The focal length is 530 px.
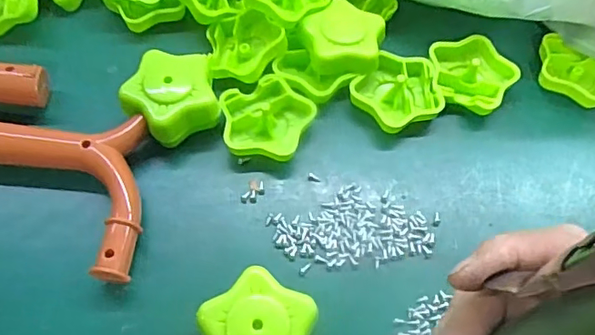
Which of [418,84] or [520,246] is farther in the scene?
[418,84]

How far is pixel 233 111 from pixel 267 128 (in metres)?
0.028

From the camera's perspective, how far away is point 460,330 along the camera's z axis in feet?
0.649

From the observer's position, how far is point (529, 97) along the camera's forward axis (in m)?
0.415

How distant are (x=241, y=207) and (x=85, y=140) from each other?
0.111 meters

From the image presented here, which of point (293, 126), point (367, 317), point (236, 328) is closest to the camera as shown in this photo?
point (236, 328)

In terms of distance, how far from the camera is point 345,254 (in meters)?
0.351

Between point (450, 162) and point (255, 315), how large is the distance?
189 millimetres

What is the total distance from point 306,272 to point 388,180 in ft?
0.297

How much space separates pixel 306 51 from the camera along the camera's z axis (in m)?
0.409

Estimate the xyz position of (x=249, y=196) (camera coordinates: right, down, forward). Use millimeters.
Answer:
(-33, 20, 367)

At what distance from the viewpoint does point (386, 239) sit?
0.355 meters

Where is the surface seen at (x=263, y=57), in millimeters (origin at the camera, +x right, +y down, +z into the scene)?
(-25, -81, 393)

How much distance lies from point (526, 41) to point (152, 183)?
323mm

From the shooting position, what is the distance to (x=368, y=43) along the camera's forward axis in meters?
0.393

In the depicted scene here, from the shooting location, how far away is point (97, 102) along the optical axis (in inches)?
15.78

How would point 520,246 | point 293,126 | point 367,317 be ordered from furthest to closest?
point 293,126, point 367,317, point 520,246

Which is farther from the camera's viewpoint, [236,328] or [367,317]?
[367,317]

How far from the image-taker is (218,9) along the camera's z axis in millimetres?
427

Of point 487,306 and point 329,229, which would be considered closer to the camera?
point 487,306

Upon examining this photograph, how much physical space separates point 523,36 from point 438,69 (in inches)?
3.87

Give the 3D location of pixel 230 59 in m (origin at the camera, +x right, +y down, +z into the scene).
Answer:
(-0.051, -0.083, 0.409)

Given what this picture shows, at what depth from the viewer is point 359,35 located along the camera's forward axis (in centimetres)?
39.7
